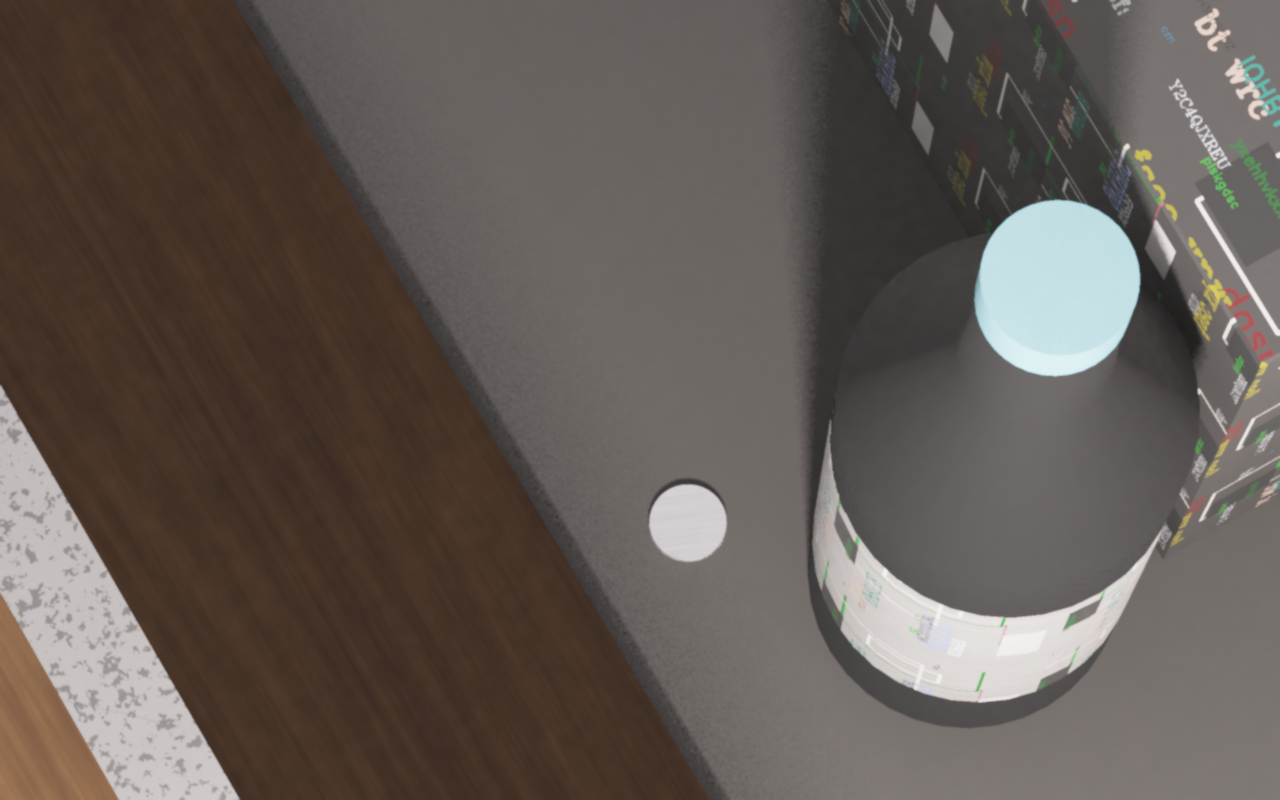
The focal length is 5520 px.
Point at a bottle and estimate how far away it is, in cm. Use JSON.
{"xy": [999, 468], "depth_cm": 110.8}
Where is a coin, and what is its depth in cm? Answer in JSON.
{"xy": [688, 523], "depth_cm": 133.2}
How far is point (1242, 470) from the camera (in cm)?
125.9
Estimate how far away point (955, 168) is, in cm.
131.9
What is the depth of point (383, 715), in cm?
203.7
